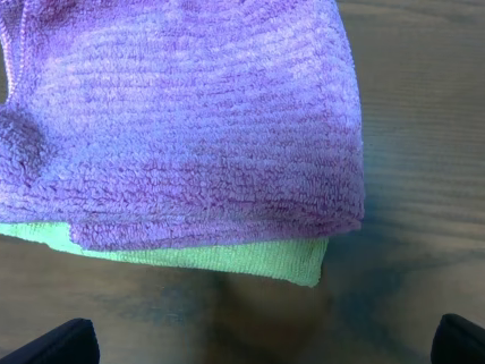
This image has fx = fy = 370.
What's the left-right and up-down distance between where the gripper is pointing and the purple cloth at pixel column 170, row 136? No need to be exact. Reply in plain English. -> 3 centimetres to the left and 3 centimetres up to line up with the purple cloth.
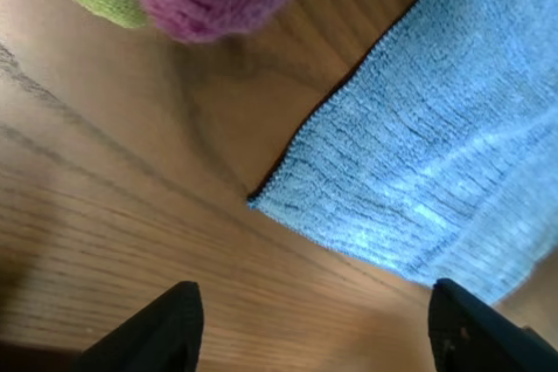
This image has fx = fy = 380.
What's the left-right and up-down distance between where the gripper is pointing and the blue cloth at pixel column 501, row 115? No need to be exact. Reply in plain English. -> 11 centimetres to the right and 0 centimetres up to line up with the blue cloth.
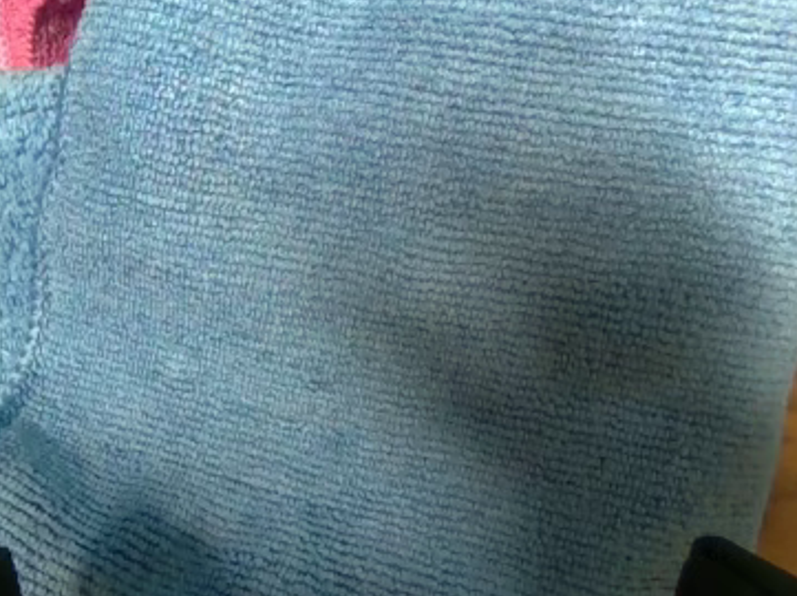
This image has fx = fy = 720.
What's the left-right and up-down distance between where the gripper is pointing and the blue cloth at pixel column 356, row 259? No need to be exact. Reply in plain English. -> 0 centimetres to the right and 3 centimetres up to line up with the blue cloth at pixel column 356, row 259.
